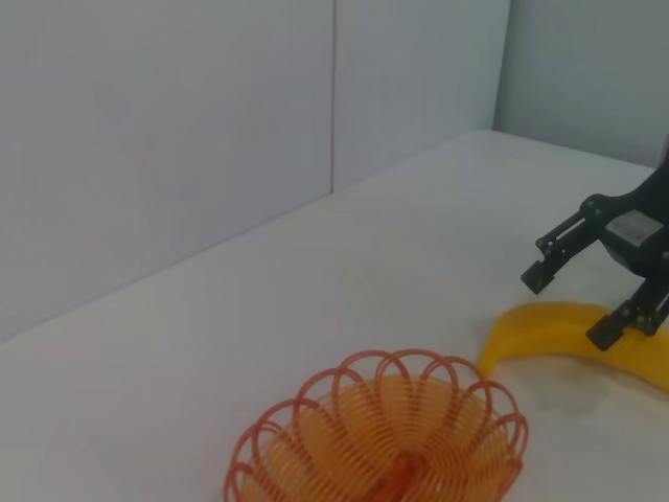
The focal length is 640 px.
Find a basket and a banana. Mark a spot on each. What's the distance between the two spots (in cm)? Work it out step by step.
Basket: pixel (382, 437), depth ≈ 37.4 cm
Banana: pixel (570, 339), depth ≈ 46.7 cm
Difference across the image ≈ 15.1 cm
Depth difference = 46.7 - 37.4 = 9.3 cm
Straight-line distance = √(difference across the image² + depth difference²) = √(15.1² + 9.3²) = 17.7 cm
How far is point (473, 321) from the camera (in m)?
0.517
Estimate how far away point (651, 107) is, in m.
0.834
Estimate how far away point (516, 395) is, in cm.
43.9
